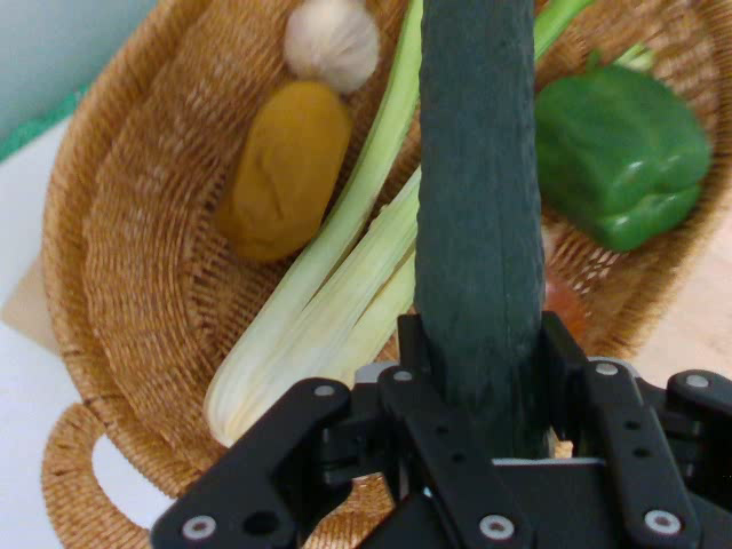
Q1. To shift a digital zoom from framing the green bell pepper at (623, 149) to framing the cucumber, which horizontal direction must the view pan in the image, right or left?
A1. Left

Q2. Suppose a depth sensor's output is colored so far things are bright and near things are dark. Which of the cucumber or the white garlic bulb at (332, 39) shows up darker?
A2. The cucumber

Q3. If the cucumber were nudged away from the picture's centre line, which way would it travel, right or left?
A3. Right

Q4. In a horizontally flipped copy of this photo, which side would the white garlic bulb be on compared with the green bell pepper at (623, 149), right or left?
A4. Right

Q5. Would an on-camera flash light the cucumber more strongly than the green bell pepper at (623, 149)?
A5. Yes

